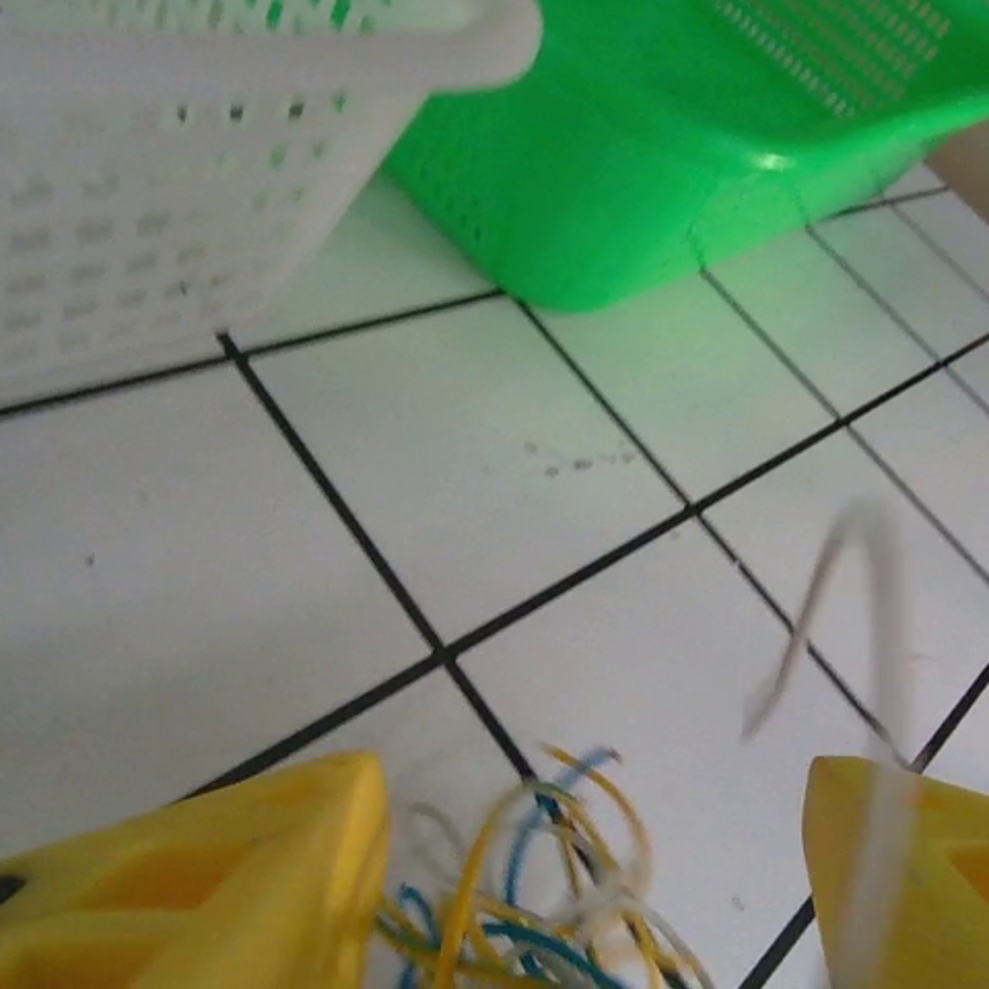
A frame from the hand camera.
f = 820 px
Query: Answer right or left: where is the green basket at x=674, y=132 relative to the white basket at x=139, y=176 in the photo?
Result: right
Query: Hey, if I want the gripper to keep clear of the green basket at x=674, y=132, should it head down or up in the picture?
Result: down
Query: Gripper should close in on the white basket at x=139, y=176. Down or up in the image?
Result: up
